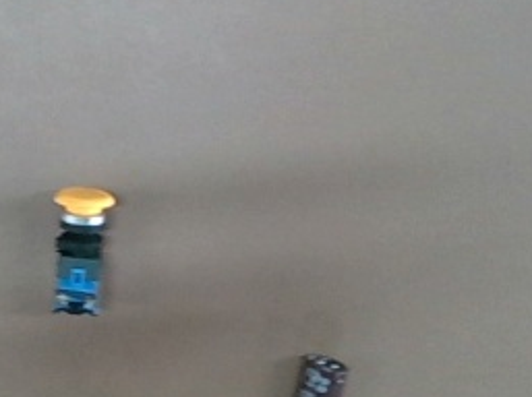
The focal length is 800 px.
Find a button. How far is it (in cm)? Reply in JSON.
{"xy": [79, 251], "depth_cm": 52.9}
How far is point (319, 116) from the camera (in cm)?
54.7
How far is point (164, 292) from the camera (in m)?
0.559
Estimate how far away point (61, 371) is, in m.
0.564
